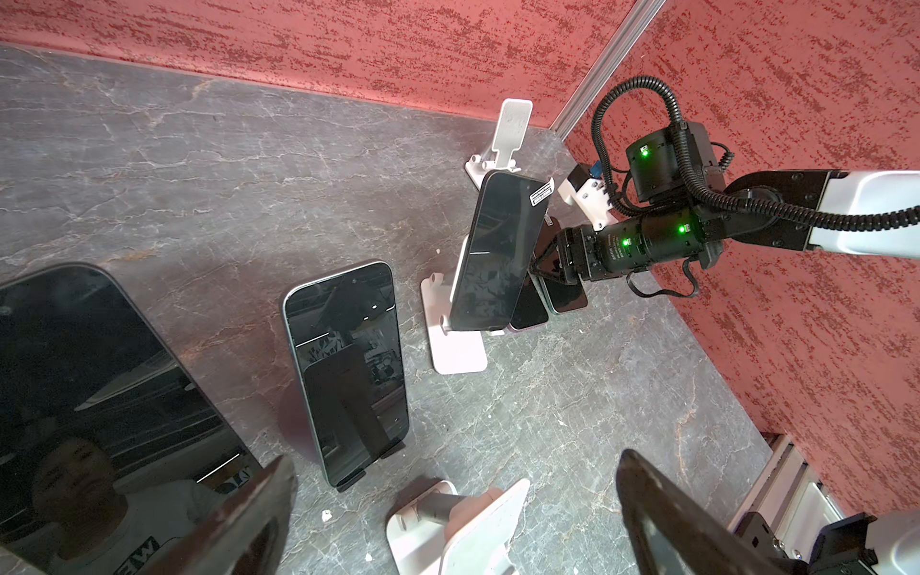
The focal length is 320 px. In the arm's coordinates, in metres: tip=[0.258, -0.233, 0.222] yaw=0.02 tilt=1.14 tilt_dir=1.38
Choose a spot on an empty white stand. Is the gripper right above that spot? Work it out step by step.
Empty white stand: at (458, 527)
Spot straight below the gripper: (343, 510)
Gap right in the image ≈ 0.046 m
Gap up in the image ≈ -0.012 m
Image right, in the arm's axes = (cos(yaw), sin(yaw)) = (cos(0.02), sin(0.02)) = (1.000, 0.020)
Image up, in the arm's axes = (-sin(yaw), cos(yaw)) = (-0.020, 1.000)
Move = gap right * image right + gap up * image up = 0.046 * (1.000, 0.020) + (-0.012) * (-0.020, 1.000) = (0.046, -0.011) m
Target = tip + move = (0.258, -0.233) + (0.046, -0.011) = (0.304, -0.244) m
Distance to move = sqrt(0.046^2 + (-0.011)^2) = 0.047 m
Lined up (within 0.02 m)? 0.047 >= 0.02, so no
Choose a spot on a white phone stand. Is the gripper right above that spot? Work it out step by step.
White phone stand: at (455, 349)
Spot straight below the gripper: (343, 510)
Gap right in the image ≈ 0.093 m
Gap up in the image ≈ 0.142 m
Image right, in the arm's axes = (cos(yaw), sin(yaw)) = (cos(0.02), sin(0.02)) = (1.000, 0.020)
Image up, in the arm's axes = (-sin(yaw), cos(yaw)) = (-0.020, 1.000)
Move = gap right * image right + gap up * image up = 0.093 * (1.000, 0.020) + 0.142 * (-0.020, 1.000) = (0.090, 0.144) m
Target = tip + move = (0.258, -0.233) + (0.090, 0.144) = (0.348, -0.089) m
Distance to move = sqrt(0.090^2 + 0.144^2) = 0.170 m
Lined up (within 0.02 m)? 0.170 >= 0.02, so no
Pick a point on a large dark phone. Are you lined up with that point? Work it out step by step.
Large dark phone: at (99, 398)
Spot straight below the gripper: (343, 510)
Gap right in the image ≈ -0.121 m
Gap up in the image ≈ 0.027 m
Image right, in the arm's axes = (cos(yaw), sin(yaw)) = (cos(0.02), sin(0.02)) = (1.000, 0.020)
Image up, in the arm's axes = (-sin(yaw), cos(yaw)) = (-0.020, 1.000)
Move = gap right * image right + gap up * image up = -0.121 * (1.000, 0.020) + 0.027 * (-0.020, 1.000) = (-0.122, 0.025) m
Target = tip + move = (0.258, -0.233) + (-0.122, 0.025) = (0.136, -0.208) m
Distance to move = sqrt((-0.122)^2 + 0.025^2) = 0.125 m
Lined up (within 0.02 m)? 0.125 >= 0.02, so no
